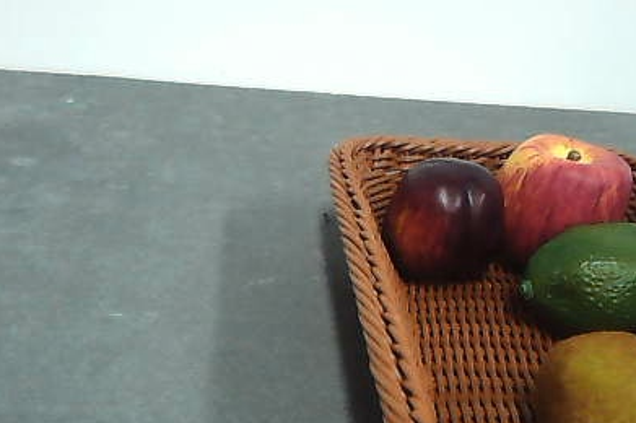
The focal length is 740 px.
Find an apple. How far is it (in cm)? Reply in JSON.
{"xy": [565, 192], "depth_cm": 37.1}
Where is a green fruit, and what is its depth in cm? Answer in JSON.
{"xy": [609, 277], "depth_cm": 33.5}
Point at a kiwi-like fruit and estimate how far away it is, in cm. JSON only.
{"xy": [622, 414], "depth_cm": 25.3}
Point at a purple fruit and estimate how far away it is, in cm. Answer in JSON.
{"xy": [444, 220], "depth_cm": 36.7}
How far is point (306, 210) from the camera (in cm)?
48.5
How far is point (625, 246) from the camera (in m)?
0.341
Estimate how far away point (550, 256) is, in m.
0.352
